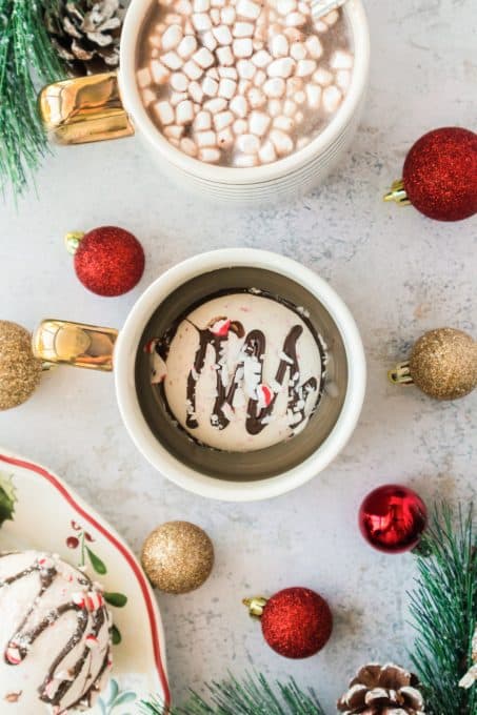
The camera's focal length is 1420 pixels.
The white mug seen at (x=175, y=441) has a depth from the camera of 23.3 in.
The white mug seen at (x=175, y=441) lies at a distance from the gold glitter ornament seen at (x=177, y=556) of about 1.9 in.
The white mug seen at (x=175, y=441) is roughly 3.9 in across.
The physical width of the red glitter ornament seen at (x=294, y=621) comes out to 1.2 in.
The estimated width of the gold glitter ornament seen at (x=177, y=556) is 1.2 in.
